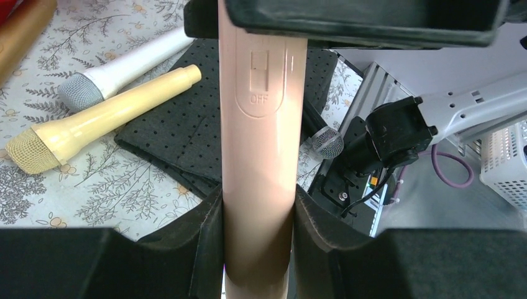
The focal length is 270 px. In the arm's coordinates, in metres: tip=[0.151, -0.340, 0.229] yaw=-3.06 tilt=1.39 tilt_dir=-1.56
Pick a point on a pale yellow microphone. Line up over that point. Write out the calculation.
Pale yellow microphone: at (41, 149)
Spot straight below the gripper: (260, 186)
Offset right in the image: about -0.167 m
Offset up in the image: about 0.073 m
Image right, in the arm's axes = (cos(yaw), sin(yaw)) = (cos(-3.06), sin(-3.06)) = (-0.997, -0.082)
Image up, in the arm's axes = (-sin(yaw), cos(yaw)) = (0.082, -0.997)
Move = offset right * image right + offset up * image up = -0.167 * (-0.997, -0.082) + 0.073 * (0.082, -0.997) = (0.172, -0.059) m
Goal = tip + move = (0.151, -0.340) + (0.172, -0.059) = (0.323, -0.399) m
Distance to move = sqrt(0.172^2 + (-0.059)^2) = 0.182 m
Lined up to begin with (within 0.02 m)? 0.182 >= 0.02, so no
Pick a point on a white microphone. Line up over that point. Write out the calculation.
White microphone: at (92, 86)
Spot straight below the gripper: (260, 186)
Offset right in the image: about -0.146 m
Offset up in the image: about 0.159 m
Image right, in the arm's axes = (cos(yaw), sin(yaw)) = (cos(-3.06), sin(-3.06)) = (-0.997, -0.082)
Image up, in the arm's axes = (-sin(yaw), cos(yaw)) = (0.082, -0.997)
Move = offset right * image right + offset up * image up = -0.146 * (-0.997, -0.082) + 0.159 * (0.082, -0.997) = (0.159, -0.147) m
Goal = tip + move = (0.151, -0.340) + (0.159, -0.147) = (0.310, -0.487) m
Distance to move = sqrt(0.159^2 + (-0.147)^2) = 0.217 m
Lined up to begin with (within 0.02 m)? 0.217 >= 0.02, so no
